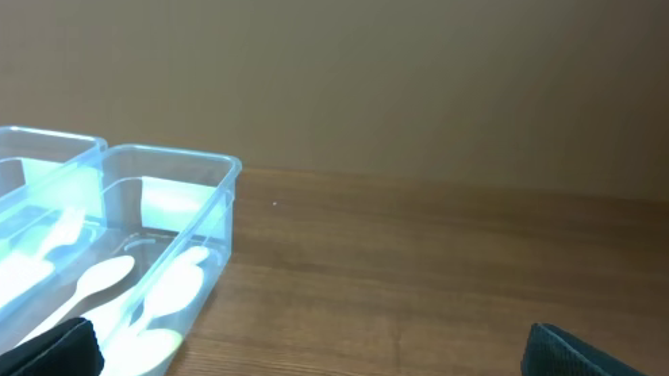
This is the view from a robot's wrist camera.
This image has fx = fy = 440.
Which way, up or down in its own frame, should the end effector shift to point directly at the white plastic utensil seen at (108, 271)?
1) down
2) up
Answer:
1
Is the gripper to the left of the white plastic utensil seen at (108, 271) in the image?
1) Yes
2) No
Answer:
2
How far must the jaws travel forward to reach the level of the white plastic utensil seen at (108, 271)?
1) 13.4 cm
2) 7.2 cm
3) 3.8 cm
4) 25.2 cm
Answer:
4
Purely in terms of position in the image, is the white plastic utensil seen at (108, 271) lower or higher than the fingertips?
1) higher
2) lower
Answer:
1
